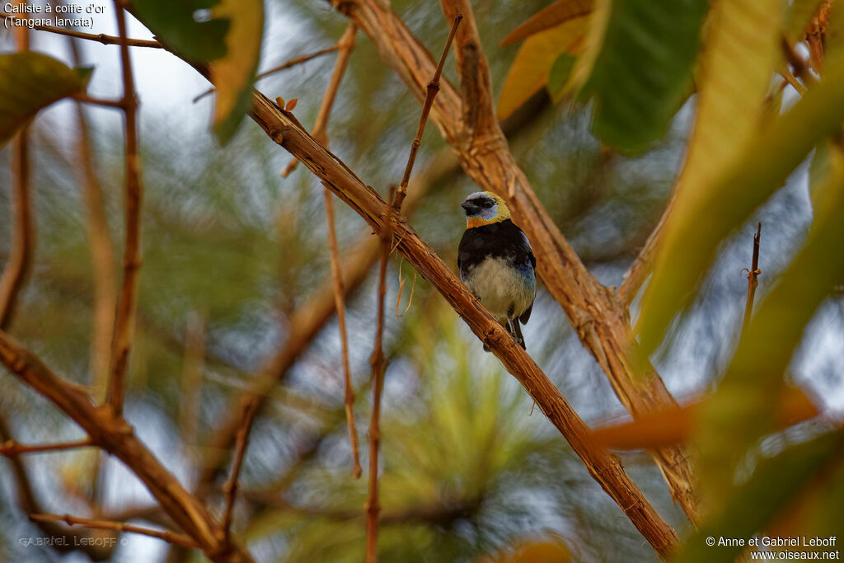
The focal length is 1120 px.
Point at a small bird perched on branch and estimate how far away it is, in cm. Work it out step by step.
Position in the image: (498, 262)
Edges: (476, 191), (522, 347)
Apparent span = √((522 − 476)² + (347 − 191)²) = 163 px
Physical span ≈ 12.0 cm
Depth = focal length × physical span / apparent span = 1120 × 12.0 / 163 = 82.5 cm
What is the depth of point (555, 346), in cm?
78.0
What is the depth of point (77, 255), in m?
0.868
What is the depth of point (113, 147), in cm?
86.2
